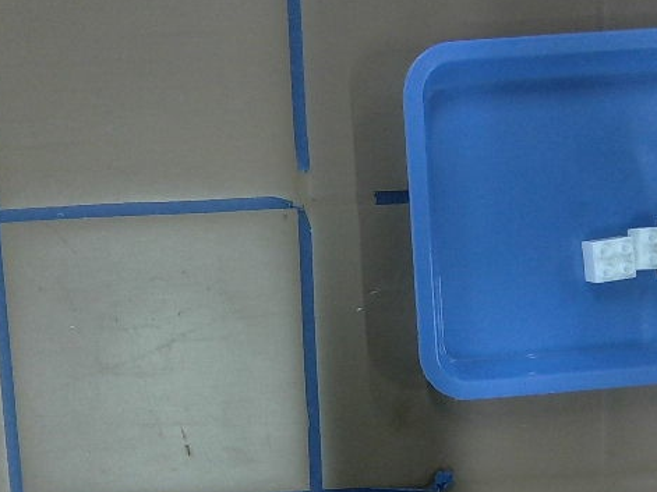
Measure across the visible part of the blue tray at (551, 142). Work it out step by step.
Physical size ≈ 26.4 cm
Opposite edges: (580, 34), (601, 387)
Size in the image = √((601 − 580)² + (387 − 34)²) = 354 px
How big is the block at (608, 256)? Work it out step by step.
Physical size ≈ 3.2 cm
Opposite edges: (606, 238), (611, 280)
Size in the image = √((611 − 606)² + (280 − 238)²) = 42 px
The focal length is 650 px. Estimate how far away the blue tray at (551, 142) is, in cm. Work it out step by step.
Depth = focal length × physical size / size in the image = 650 × 26.4 / 354 = 48.5 cm
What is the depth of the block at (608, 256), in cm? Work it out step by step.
Depth = focal length × physical size / size in the image = 650 × 3.2 / 42 = 49.5 cm
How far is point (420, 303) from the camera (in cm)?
48.4
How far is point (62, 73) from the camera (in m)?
0.49
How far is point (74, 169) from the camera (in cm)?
49.8
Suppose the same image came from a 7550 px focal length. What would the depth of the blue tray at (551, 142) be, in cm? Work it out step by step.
Depth = focal length × physical size / size in the image = 7550 × 26.4 / 354 = 563.1 cm
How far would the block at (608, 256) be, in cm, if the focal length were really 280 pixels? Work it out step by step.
Depth = focal length × physical size / size in the image = 280 × 3.2 / 42 = 21.3 cm
